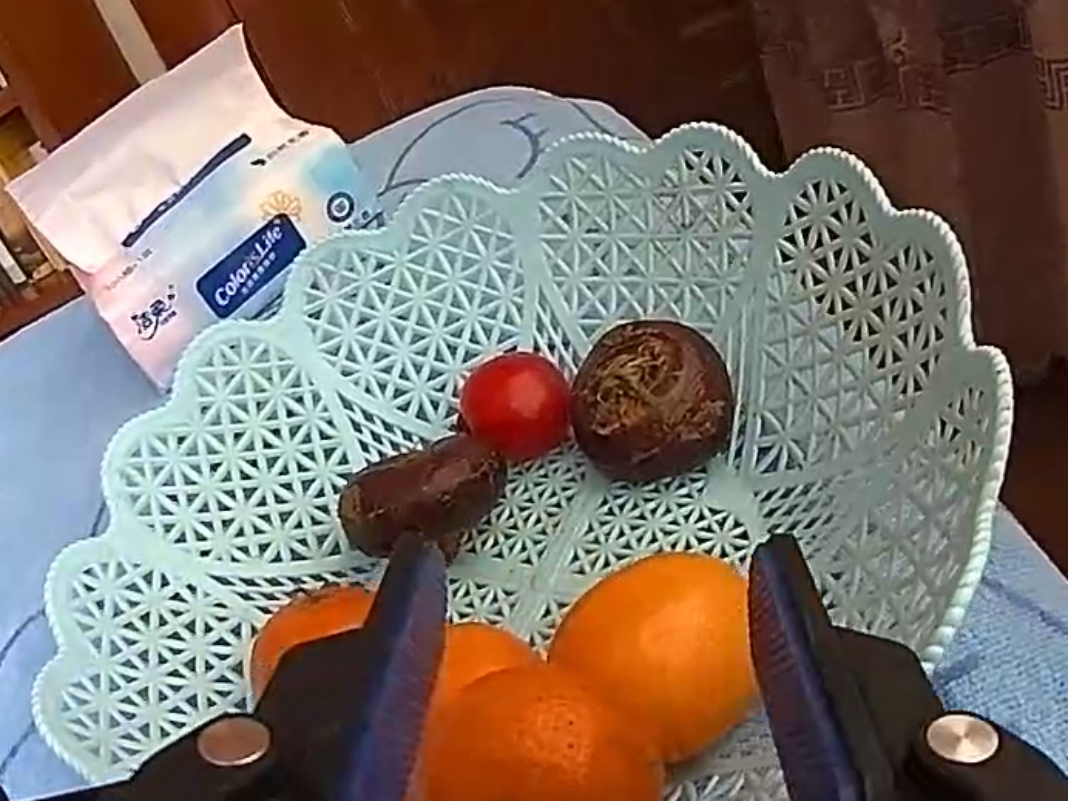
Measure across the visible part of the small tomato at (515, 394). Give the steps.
True size ≈ 2.9 cm
Edges: (515, 351), (515, 465)
Size in pixels = 465 − 351 = 114 px
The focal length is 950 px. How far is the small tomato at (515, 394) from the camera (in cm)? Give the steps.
Depth = focal length × true size / size in pixels = 950 × 2.9 / 114 = 24.2 cm
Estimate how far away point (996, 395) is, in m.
0.138
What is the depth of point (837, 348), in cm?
20.5
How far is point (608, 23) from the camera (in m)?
1.194
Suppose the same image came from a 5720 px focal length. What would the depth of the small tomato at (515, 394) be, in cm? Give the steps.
Depth = focal length × true size / size in pixels = 5720 × 2.9 / 114 = 145.5 cm
